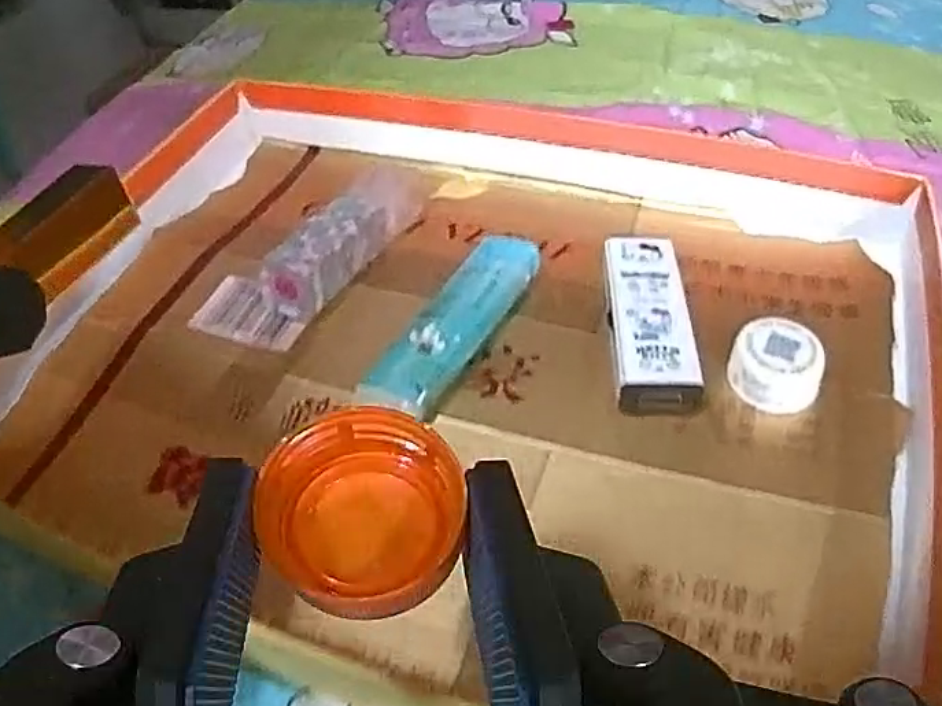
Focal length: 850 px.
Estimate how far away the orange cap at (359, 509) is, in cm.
12.5
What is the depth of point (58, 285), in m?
0.191
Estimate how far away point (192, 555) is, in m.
0.095
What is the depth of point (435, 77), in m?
0.438
